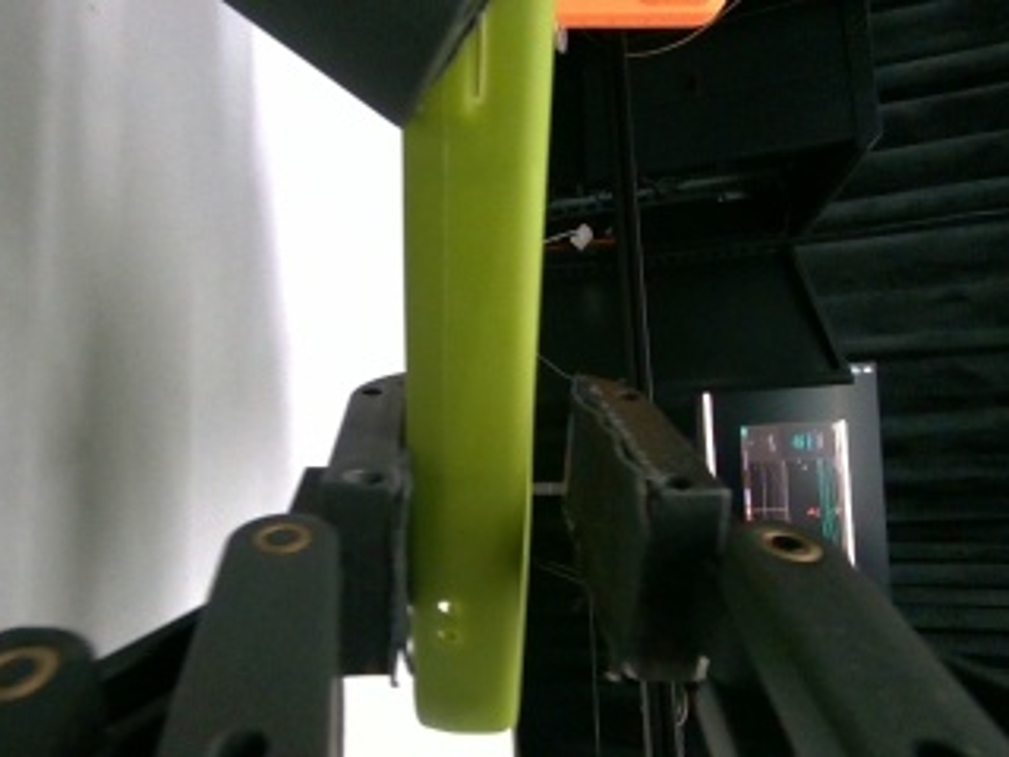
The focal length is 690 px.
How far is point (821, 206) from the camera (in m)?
1.544
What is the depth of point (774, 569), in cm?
6.6
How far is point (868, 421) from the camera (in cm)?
155.0
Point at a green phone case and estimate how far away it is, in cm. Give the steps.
Position in the image: (477, 130)
Endpoints: (409, 361), (535, 367)
Span in pixels = √((535 − 409)² + (367 − 361)²) = 126 px
True span ≈ 1.5 cm
Distance from the camera = focal length × true span ÷ span in pixels = 690 × 1.5 ÷ 126 = 8.2 cm
